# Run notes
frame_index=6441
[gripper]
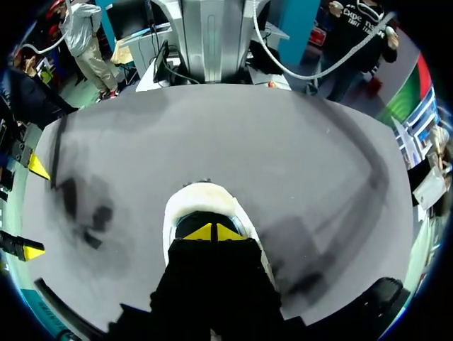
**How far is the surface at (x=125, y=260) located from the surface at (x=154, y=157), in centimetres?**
Approx. 17.9 centimetres

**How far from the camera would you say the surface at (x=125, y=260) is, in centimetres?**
Approx. 16.9 centimetres

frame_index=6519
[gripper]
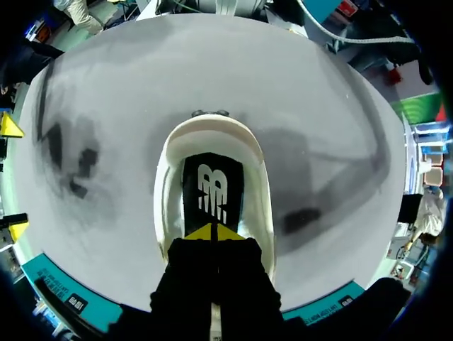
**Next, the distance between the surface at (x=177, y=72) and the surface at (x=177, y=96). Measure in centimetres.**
Approx. 4.2 centimetres

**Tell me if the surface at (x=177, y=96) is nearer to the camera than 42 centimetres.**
Yep

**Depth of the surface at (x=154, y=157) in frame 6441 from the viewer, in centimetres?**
Approx. 23.5 centimetres

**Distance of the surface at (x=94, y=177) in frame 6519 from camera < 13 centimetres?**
Nope

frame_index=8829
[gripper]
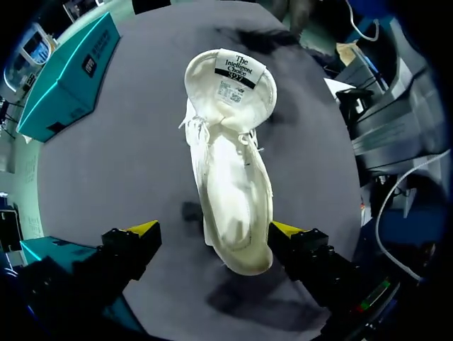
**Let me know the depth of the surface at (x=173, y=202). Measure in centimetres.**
Approx. 23.3 centimetres

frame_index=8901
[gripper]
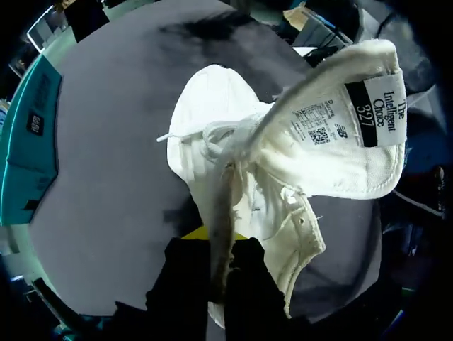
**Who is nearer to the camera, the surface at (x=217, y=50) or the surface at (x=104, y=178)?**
The surface at (x=104, y=178)

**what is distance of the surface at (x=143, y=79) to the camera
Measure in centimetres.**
Approx. 20.8 centimetres

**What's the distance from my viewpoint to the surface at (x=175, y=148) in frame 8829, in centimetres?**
Approx. 24.6 centimetres

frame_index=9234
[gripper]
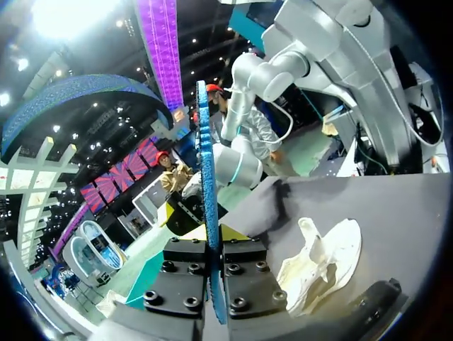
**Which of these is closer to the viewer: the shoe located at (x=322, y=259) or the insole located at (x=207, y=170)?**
The insole

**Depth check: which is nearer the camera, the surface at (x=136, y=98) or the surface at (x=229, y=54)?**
The surface at (x=136, y=98)

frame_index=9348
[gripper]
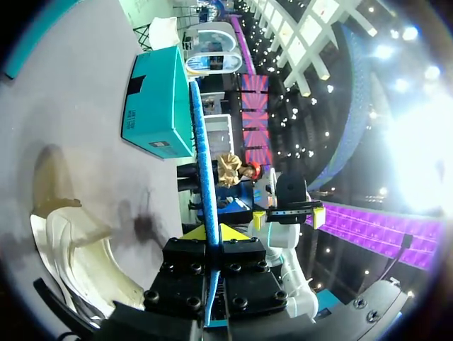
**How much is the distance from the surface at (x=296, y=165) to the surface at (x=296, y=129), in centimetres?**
Approx. 153.5 centimetres

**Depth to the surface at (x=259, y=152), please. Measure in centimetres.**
Approx. 688.6 centimetres

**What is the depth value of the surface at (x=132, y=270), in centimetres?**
Approx. 26.1 centimetres

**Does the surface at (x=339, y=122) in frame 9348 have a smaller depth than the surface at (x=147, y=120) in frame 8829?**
Nope

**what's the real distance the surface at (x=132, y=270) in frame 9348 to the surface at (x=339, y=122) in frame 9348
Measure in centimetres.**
Approx. 528.2 centimetres

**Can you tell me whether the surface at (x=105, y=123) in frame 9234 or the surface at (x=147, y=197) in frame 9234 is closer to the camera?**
The surface at (x=105, y=123) in frame 9234

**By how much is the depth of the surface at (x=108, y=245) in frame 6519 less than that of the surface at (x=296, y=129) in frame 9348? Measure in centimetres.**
545.8 centimetres

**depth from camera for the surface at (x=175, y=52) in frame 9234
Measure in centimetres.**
Approx. 371.0 centimetres

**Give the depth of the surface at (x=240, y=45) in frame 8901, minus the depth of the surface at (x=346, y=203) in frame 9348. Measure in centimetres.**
-336.0 centimetres

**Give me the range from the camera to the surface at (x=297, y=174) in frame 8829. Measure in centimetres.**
Approx. 25.4 centimetres

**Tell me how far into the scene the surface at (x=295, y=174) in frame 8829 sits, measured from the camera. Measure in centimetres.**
Approx. 25.3 centimetres

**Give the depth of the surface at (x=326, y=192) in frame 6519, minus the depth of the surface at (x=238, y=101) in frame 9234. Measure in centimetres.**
-32.8 centimetres

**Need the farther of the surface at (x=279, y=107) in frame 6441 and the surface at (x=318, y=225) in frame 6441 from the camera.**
The surface at (x=279, y=107) in frame 6441

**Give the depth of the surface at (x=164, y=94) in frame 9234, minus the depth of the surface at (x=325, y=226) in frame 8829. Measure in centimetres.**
487.7 centimetres

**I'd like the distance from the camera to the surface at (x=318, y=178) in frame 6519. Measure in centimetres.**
Approx. 19.7 centimetres

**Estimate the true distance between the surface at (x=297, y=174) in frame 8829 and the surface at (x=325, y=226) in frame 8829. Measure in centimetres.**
Approx. 13.4 centimetres

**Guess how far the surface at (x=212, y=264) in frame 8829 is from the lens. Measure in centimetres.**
Approx. 22.2 centimetres

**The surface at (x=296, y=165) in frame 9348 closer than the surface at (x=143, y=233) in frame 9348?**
Nope

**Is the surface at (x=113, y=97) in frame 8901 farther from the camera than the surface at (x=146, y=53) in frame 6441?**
Nope

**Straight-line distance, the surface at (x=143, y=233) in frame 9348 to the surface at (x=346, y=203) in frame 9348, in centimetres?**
Approx. 547.5 centimetres

